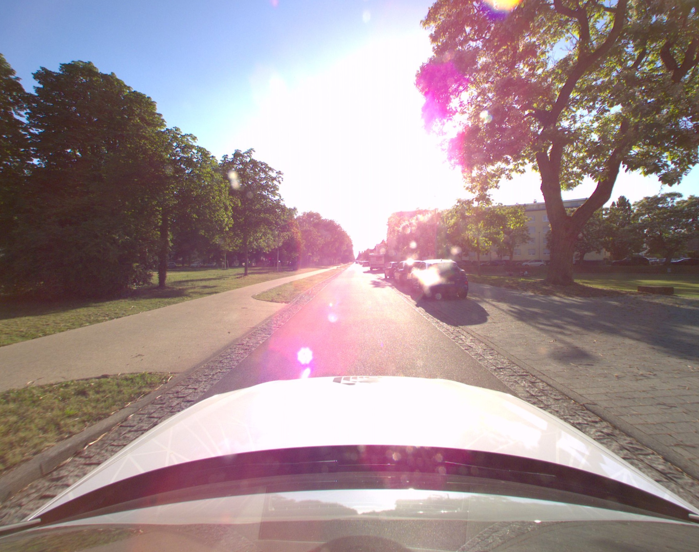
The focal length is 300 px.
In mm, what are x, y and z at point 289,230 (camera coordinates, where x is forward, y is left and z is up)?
(22989, 4562, 3469)

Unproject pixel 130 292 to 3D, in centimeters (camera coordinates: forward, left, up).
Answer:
(1138, 806, -57)

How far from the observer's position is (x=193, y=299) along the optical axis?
11.4 meters

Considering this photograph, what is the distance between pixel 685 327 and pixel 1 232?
40469 millimetres

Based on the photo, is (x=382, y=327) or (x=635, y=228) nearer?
(x=382, y=327)

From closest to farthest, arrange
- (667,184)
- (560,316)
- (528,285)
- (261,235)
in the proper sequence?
(560,316) < (667,184) < (528,285) < (261,235)

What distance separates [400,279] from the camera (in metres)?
18.5

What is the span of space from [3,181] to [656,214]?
70174 mm

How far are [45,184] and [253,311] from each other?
29317mm

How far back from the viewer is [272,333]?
6.81 meters

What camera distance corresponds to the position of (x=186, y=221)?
14.4 metres

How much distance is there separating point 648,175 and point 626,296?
12.7ft

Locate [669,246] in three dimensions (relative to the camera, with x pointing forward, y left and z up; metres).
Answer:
(39.50, -42.30, 3.87)

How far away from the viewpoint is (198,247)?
5446cm

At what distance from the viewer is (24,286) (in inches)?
367

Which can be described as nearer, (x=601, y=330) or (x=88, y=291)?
(x=601, y=330)

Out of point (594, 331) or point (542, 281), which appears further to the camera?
point (542, 281)

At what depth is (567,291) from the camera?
11.2 m

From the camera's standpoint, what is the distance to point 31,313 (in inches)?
306

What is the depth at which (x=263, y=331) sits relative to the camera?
7.10 meters

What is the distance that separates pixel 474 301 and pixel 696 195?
52926 mm

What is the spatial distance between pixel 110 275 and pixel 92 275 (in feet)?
2.95

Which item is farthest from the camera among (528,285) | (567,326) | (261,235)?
(261,235)
